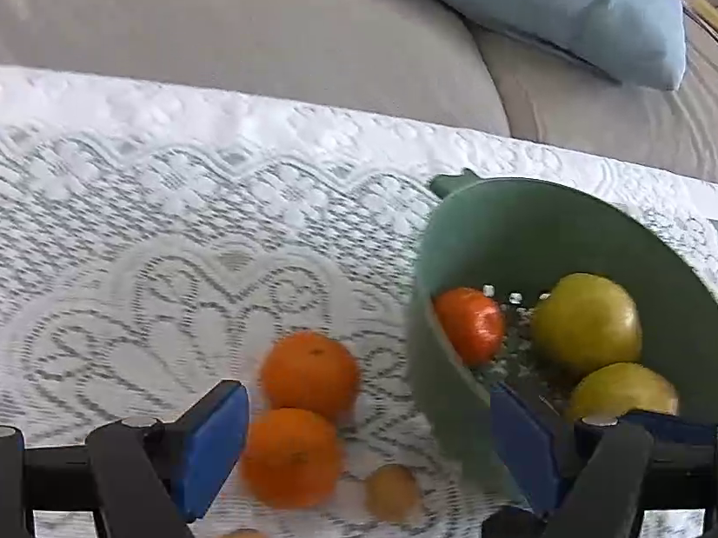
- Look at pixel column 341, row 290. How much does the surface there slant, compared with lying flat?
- 0 degrees
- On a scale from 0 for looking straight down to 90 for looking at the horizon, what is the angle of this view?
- 46 degrees
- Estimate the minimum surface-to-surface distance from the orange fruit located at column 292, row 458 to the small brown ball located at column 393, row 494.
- 1.7 cm
